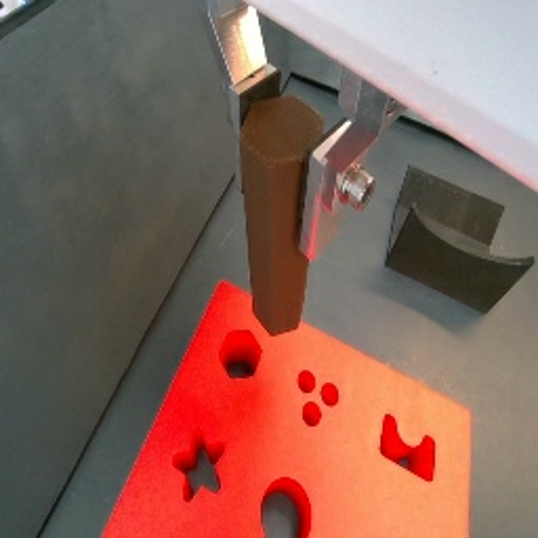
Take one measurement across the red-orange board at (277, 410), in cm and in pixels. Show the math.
Physical size ≈ 24.7 cm
Opposite edges: (160, 410), (467, 410)
Apparent size = 467 − 160 = 307 px
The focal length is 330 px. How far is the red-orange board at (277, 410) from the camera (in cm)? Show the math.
Distance from the camera = focal length × physical size / apparent size = 330 × 24.7 / 307 = 26.6 cm
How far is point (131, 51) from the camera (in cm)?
33.4
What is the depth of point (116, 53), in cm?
32.3
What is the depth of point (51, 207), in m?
0.271
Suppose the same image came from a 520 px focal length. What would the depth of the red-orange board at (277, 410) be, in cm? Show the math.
Distance from the camera = focal length × physical size / apparent size = 520 × 24.7 / 307 = 41.8 cm
